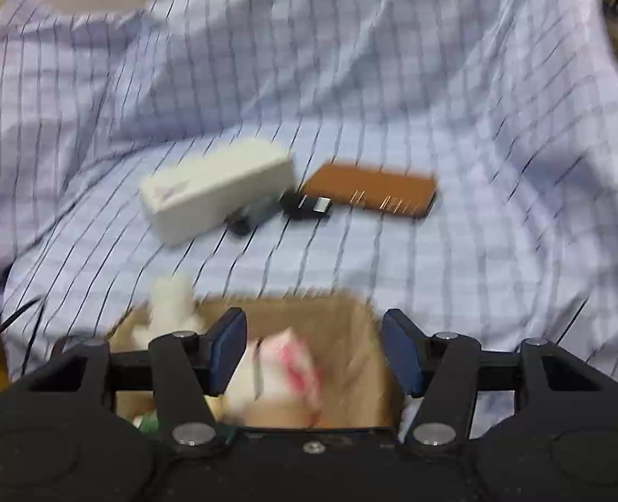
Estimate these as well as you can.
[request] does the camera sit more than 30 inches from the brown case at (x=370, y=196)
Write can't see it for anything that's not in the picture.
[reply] no
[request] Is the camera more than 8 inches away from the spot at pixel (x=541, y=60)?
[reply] yes
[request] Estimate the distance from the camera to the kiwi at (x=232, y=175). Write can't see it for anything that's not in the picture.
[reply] can't see it
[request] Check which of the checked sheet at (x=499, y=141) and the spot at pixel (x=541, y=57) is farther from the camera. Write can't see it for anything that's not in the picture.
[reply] the checked sheet at (x=499, y=141)
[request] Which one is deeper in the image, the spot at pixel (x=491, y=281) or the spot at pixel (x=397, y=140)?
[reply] the spot at pixel (x=397, y=140)
